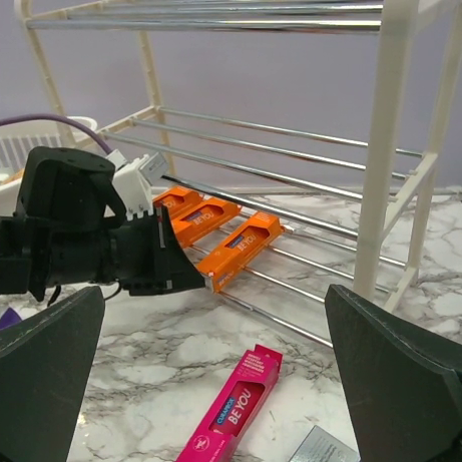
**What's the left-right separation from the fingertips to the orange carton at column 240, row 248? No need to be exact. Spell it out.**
right by twenty-five millimetres

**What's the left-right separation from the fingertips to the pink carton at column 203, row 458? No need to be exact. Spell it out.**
left by sixteen millimetres

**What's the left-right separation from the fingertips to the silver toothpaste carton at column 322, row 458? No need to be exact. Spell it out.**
right by eighty-eight millimetres

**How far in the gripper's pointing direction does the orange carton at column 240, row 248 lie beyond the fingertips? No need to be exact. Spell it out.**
two hundred sixty-nine millimetres

